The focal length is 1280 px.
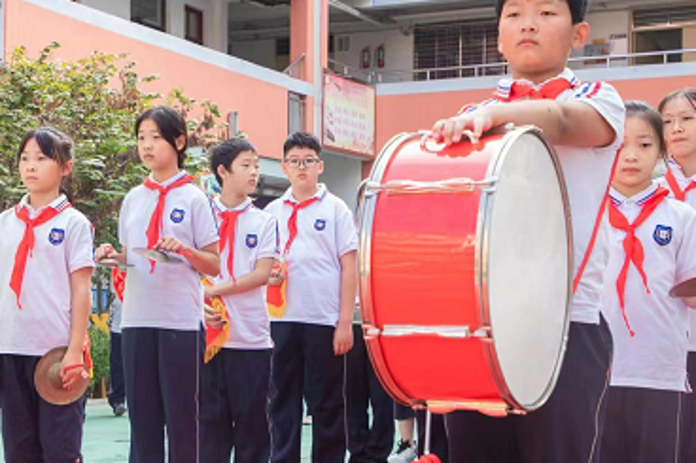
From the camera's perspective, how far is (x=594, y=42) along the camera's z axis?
79.7 ft

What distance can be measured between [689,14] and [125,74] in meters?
13.2

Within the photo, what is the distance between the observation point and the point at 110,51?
17623mm

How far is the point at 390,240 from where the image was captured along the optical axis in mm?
2853

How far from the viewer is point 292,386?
722cm

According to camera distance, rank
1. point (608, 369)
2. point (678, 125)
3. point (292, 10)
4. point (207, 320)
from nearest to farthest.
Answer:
point (608, 369) < point (678, 125) < point (207, 320) < point (292, 10)

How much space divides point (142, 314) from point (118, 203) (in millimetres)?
7186

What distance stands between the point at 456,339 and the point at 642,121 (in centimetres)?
187

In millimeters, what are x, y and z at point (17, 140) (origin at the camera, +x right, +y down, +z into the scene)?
(-2985, -827, 11425)

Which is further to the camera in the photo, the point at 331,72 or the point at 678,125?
the point at 331,72

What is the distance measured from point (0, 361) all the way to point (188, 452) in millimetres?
1028

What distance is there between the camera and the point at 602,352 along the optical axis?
3288mm

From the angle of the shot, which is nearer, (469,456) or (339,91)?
(469,456)

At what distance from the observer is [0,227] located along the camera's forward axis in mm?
5209

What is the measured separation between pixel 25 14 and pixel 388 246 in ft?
45.9

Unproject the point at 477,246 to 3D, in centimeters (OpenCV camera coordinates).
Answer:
(27, 3, 274)

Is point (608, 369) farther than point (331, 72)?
No

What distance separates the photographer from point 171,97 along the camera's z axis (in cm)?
1482

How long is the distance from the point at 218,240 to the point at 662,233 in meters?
2.36

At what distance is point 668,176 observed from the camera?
16.8 feet

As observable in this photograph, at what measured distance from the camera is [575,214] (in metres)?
3.26

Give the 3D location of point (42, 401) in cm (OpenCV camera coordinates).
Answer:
(-120, 67, 495)

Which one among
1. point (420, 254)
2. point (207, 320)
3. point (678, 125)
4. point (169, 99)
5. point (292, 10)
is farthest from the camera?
point (292, 10)
